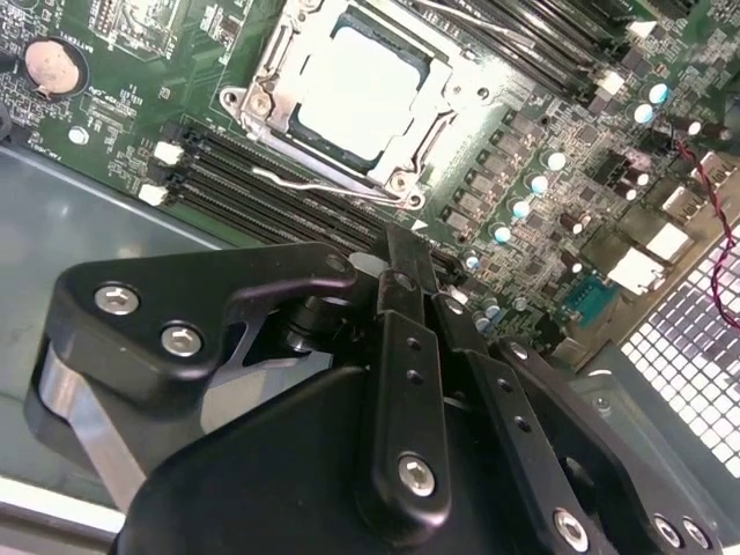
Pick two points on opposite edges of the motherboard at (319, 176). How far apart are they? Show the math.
Real size ≈ 29.6 cm
Opposite edges: (88, 176), (730, 176)
Size in the image = 730 - 88 = 642 px
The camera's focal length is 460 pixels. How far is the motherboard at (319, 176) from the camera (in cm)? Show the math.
Distance = focal length · real size / size in the image = 460 · 29.6 / 642 = 21.2 cm
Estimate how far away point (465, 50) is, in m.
0.19
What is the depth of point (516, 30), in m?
0.19
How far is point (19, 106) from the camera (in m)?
0.20
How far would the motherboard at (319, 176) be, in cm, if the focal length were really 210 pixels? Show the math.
Distance = focal length · real size / size in the image = 210 · 29.6 / 642 = 9.7 cm
